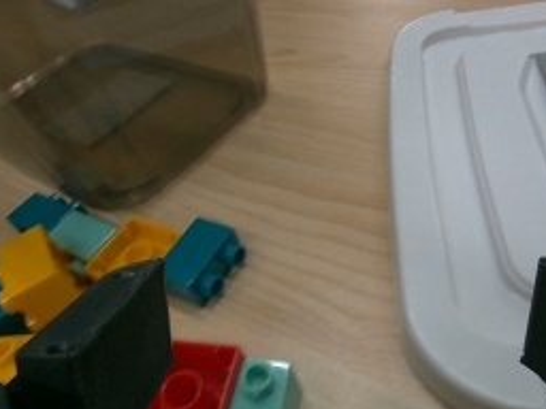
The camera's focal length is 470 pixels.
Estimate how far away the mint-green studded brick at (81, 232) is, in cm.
19.7
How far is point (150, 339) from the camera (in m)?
0.09
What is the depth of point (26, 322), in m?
0.18
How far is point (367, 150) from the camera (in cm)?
22.4
